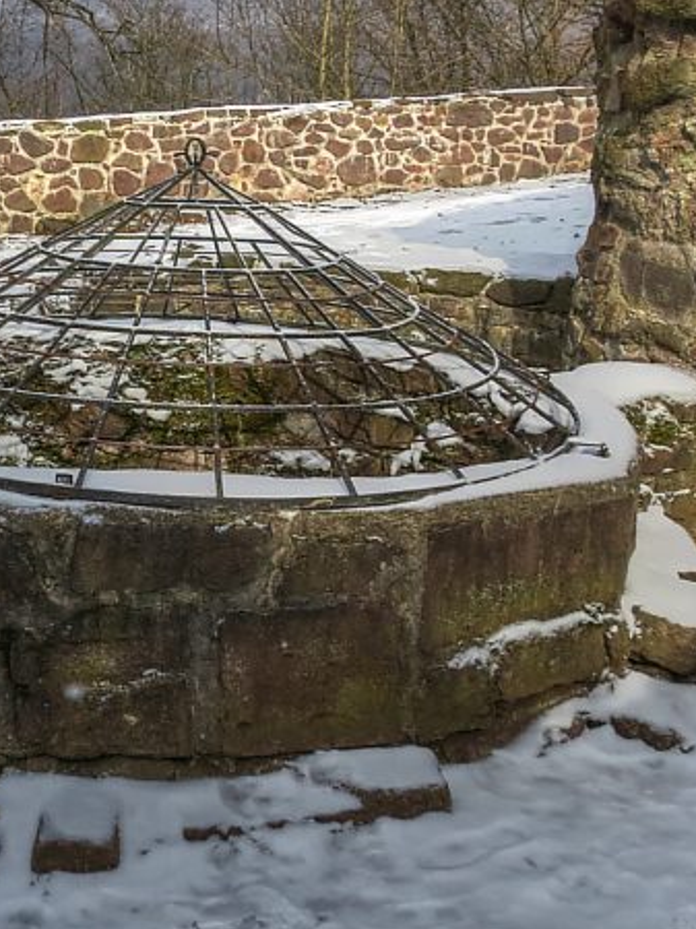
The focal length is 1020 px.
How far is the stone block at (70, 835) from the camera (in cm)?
209.8
